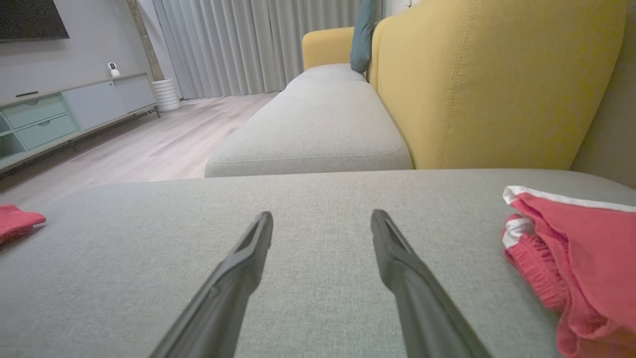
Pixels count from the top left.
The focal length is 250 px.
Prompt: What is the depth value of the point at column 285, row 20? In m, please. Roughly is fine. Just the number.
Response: 3.18

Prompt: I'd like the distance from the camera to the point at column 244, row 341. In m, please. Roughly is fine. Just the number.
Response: 0.19

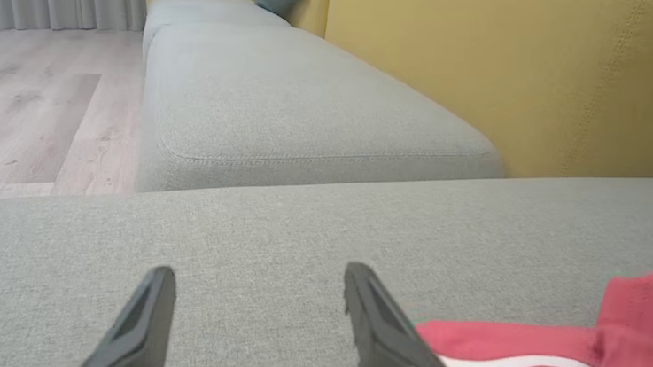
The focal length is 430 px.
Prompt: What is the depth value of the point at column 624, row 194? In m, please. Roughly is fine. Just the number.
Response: 0.52

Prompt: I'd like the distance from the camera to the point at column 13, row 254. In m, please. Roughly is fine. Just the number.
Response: 0.28

